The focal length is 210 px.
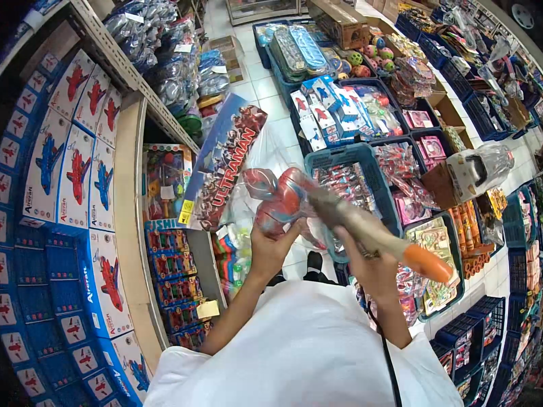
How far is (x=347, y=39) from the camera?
4.874 ft

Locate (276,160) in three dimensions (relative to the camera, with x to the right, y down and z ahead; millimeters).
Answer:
(37, -359, 1727)

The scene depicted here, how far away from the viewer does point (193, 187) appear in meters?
0.208

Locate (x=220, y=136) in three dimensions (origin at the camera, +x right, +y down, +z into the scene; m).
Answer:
(-0.054, -0.071, 0.209)

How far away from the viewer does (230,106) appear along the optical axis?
203 millimetres

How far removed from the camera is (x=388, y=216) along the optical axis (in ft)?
4.076

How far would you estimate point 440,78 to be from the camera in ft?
5.909

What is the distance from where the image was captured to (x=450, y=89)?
1.784 m

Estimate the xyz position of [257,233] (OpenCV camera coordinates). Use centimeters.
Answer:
(-2.3, 4.7, 33.1)

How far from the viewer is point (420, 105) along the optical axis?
2.525 m

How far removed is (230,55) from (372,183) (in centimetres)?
178.5

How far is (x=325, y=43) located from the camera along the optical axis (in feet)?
5.800

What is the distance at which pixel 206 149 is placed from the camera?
20.2 centimetres

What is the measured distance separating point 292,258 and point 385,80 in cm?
183.4
